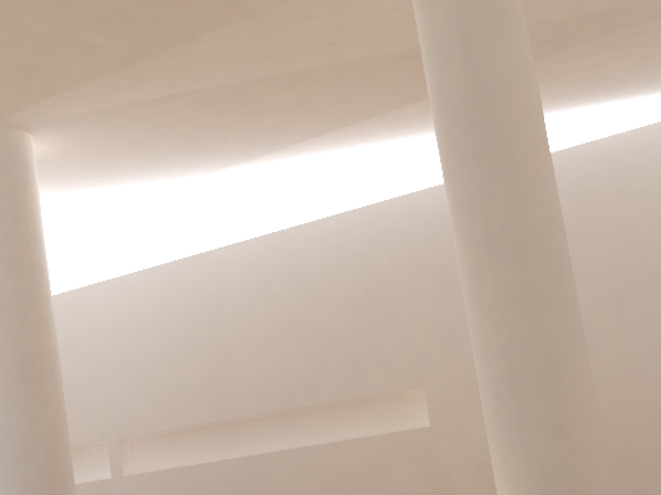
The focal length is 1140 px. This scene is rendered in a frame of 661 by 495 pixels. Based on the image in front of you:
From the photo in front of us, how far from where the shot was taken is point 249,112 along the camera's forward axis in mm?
6463

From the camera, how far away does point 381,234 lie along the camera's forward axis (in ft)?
25.0

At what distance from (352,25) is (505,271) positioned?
1.75 meters

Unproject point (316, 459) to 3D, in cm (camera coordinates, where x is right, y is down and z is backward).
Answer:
(-9, 140, -743)

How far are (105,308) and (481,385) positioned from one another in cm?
420

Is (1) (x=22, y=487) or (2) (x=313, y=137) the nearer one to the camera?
(1) (x=22, y=487)

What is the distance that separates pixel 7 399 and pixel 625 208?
4010 millimetres

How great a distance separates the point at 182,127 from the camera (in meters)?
6.58

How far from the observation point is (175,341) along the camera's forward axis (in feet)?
25.4

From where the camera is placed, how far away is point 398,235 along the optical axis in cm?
760

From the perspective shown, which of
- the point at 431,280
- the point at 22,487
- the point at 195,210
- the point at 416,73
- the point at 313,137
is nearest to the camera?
the point at 22,487

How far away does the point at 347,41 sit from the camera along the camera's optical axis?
5.63 metres

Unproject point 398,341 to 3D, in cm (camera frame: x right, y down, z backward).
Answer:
(45, 62, -747)

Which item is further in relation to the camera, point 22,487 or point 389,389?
point 389,389

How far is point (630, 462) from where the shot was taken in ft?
23.2

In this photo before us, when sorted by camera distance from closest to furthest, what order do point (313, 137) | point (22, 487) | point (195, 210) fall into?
point (22, 487) < point (313, 137) < point (195, 210)

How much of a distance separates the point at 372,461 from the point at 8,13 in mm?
3799

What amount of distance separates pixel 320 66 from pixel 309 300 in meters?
2.13

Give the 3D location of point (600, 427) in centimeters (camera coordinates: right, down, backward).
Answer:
(100, 67, -418)

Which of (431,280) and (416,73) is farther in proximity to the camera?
(431,280)

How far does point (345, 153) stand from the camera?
754 centimetres

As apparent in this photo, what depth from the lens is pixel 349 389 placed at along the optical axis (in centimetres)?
747

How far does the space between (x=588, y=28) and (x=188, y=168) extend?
2.73m
